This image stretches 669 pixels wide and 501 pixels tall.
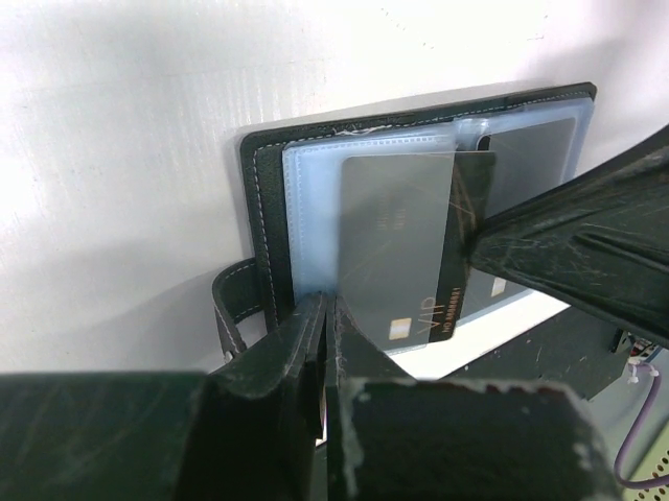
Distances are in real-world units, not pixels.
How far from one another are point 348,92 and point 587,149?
0.486 feet

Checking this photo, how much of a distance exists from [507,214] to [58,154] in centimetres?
13.9

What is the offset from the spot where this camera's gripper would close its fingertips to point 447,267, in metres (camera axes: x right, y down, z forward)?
(0.047, -0.011, 0.011)

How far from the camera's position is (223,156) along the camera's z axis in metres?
0.117

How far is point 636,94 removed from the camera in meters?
0.210

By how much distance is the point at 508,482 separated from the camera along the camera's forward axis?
0.028m

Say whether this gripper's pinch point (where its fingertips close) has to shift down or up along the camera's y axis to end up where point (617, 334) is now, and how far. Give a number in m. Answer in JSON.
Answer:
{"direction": "down", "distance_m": 0.052}

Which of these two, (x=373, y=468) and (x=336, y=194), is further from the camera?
(x=336, y=194)

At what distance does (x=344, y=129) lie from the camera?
12.6 cm

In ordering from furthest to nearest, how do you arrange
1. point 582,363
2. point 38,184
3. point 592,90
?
point 582,363
point 592,90
point 38,184

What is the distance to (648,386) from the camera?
46.0cm

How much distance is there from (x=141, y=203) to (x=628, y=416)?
0.575m

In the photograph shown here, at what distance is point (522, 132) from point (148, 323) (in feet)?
0.487

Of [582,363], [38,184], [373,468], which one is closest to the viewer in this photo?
[373,468]

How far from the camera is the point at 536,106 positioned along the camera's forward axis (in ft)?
0.509

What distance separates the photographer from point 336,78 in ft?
0.409

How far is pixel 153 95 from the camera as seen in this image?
0.334ft

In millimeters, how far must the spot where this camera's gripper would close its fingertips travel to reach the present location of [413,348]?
54

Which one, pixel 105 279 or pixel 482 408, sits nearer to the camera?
pixel 482 408

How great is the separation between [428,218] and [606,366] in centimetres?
32.3

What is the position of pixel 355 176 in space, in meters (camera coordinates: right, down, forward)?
(0.005, -0.025, 0.130)

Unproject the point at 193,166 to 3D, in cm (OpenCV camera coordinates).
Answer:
(-4.1, -2.5, 11.4)

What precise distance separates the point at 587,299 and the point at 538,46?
0.333 ft

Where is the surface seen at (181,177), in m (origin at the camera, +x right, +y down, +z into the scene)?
(-0.044, -0.021, 0.114)

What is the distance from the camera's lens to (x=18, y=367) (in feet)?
0.368

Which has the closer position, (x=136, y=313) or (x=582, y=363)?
(x=136, y=313)

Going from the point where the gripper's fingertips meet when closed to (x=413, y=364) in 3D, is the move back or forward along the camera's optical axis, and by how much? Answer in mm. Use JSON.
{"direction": "forward", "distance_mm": 62}
